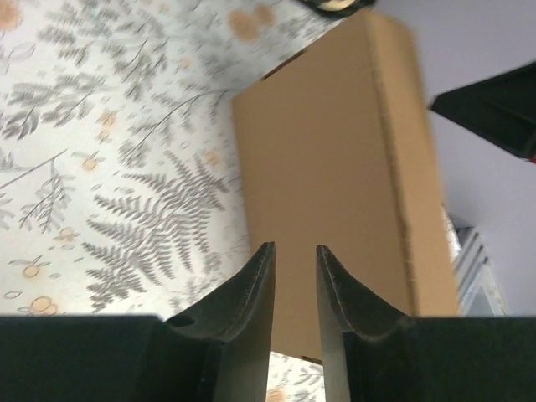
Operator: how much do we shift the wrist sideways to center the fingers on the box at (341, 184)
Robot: Right: 0.031 m.
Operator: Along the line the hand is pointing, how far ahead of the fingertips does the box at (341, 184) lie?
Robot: About 0.106 m.
